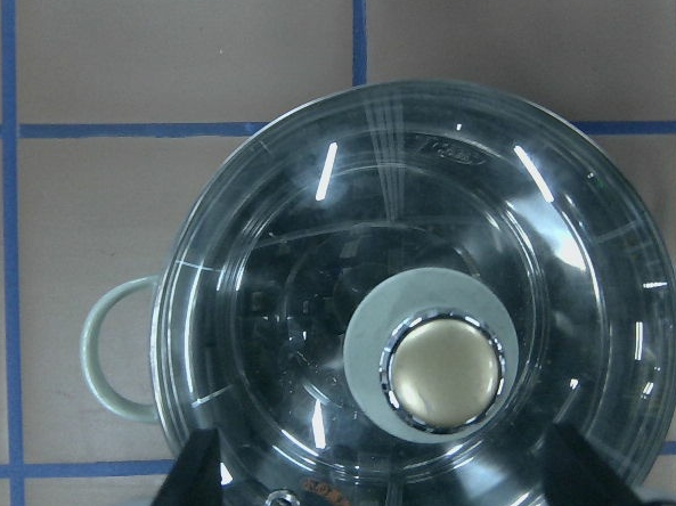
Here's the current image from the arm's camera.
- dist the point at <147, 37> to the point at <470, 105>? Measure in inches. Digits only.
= 9.6
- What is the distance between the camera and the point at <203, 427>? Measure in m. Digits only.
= 0.252
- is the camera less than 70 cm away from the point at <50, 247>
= yep
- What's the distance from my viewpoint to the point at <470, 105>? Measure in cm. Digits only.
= 24.6
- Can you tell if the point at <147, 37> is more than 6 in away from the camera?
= yep
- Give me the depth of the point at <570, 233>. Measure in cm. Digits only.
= 26.2
